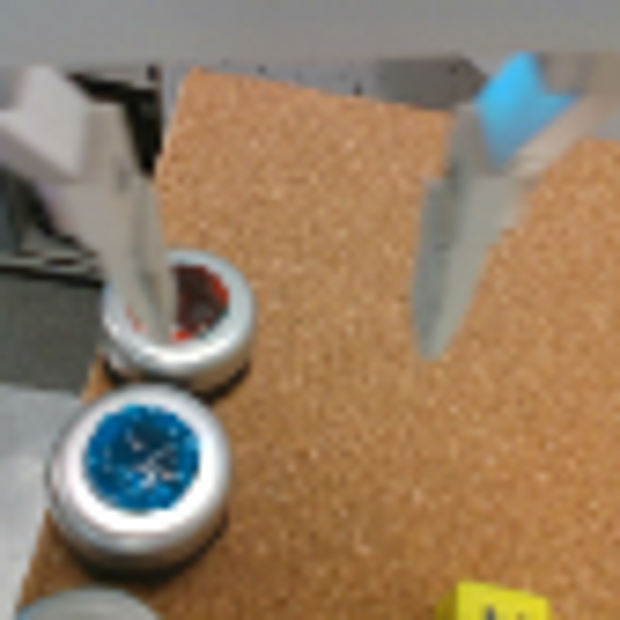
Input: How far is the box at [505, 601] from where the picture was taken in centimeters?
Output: 28.3 centimeters.
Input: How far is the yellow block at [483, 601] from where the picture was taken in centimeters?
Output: 28.2 centimeters.
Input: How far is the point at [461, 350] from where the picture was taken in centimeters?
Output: 38.6 centimeters.
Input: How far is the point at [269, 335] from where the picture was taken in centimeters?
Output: 37.4 centimeters.
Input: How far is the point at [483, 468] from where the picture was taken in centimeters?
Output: 35.1 centimeters.
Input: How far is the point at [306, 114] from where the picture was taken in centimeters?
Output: 46.2 centimeters.
